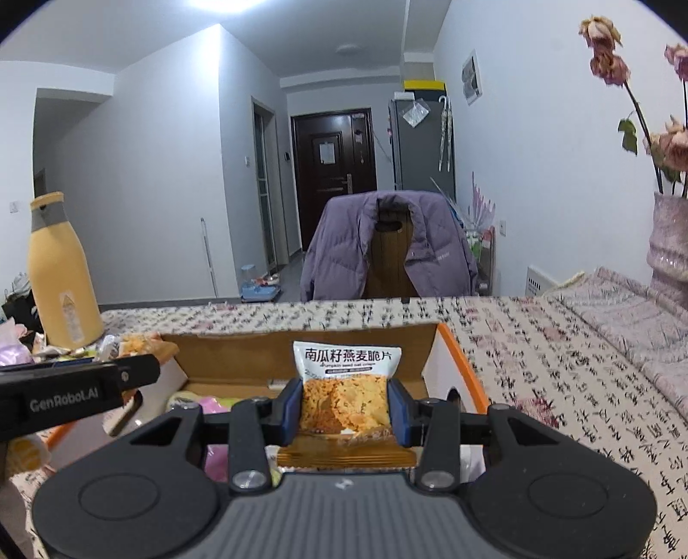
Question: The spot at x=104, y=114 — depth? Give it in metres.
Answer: 2.149 m.

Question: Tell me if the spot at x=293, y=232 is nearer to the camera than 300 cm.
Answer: No.

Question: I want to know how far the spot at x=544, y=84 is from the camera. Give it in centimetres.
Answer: 83.8 cm.

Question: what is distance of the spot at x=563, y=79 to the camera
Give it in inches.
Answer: 27.7 in.

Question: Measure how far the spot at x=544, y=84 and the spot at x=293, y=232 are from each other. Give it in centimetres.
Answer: 393.8 cm.

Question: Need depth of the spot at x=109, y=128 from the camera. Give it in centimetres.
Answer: 221.1 cm.

